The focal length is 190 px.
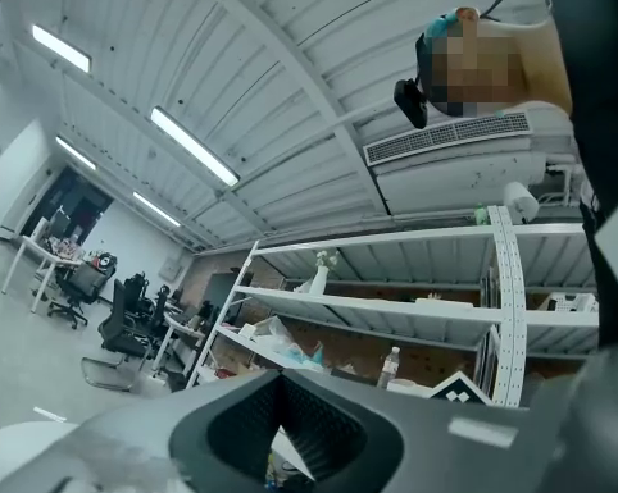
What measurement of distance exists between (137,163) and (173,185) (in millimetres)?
815

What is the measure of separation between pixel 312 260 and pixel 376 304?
0.815 m

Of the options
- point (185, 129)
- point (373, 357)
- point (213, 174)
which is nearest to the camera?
point (373, 357)

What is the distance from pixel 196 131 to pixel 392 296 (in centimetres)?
268.4

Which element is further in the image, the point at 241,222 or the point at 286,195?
the point at 241,222

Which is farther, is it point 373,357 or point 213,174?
point 213,174

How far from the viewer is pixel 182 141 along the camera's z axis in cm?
160.1

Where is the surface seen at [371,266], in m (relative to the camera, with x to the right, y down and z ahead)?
(0.469, 0.148, 1.452)

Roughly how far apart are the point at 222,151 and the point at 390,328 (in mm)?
2516

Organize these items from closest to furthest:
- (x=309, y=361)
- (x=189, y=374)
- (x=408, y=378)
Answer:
1. (x=309, y=361)
2. (x=408, y=378)
3. (x=189, y=374)

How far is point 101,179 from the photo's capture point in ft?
9.136

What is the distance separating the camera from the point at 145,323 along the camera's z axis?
82.94 inches

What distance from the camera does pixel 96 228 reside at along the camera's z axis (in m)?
2.851

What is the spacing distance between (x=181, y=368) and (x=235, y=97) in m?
3.561

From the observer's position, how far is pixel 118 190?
2950 mm

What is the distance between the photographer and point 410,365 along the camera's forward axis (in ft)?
3.683

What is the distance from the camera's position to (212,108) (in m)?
1.655

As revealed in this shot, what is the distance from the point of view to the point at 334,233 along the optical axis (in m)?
2.266

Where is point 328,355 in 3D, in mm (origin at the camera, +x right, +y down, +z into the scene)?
(190, 896, 1470)

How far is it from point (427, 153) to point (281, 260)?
60.08 inches

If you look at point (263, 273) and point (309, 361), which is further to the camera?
point (263, 273)

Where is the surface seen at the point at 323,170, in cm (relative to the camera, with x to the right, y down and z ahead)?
(17.1, -81.4, 206.9)

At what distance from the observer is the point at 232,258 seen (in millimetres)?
3404
